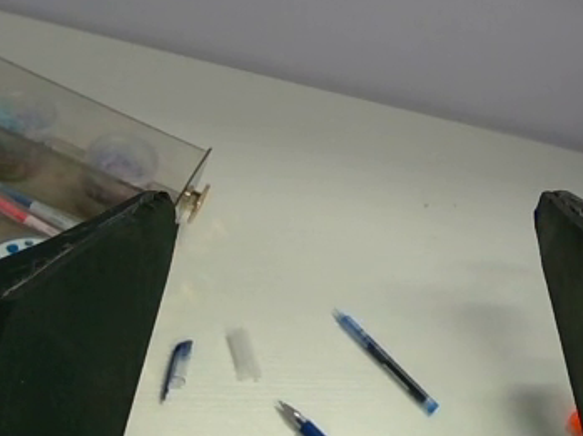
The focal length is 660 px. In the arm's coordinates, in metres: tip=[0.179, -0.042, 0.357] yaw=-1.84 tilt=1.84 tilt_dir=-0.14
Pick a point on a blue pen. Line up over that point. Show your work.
Blue pen: at (298, 421)
Spot straight below the gripper: below the picture
Gap right in the picture ≈ 0.095 m
Gap up in the picture ≈ 0.171 m
Picture right, in the arm's axes = (cos(yaw), sin(yaw)) = (cos(-1.84), sin(-1.84)) = (-0.266, -0.964)
Picture up, in the arm's axes = (-sin(yaw), cos(yaw)) = (0.964, -0.266)
Move = gap right × picture right + gap up × picture up = 0.095 × (-0.266, -0.964) + 0.171 × (0.964, -0.266) = (0.140, -0.137) m
New position = tip + move = (0.179, -0.042) + (0.140, -0.137) = (0.319, -0.179) m
Distance to move = √(0.140² + (-0.137)²) = 0.196 m
Lined up before moving (within 0.02 m)? 0.196 ≥ 0.02, so no
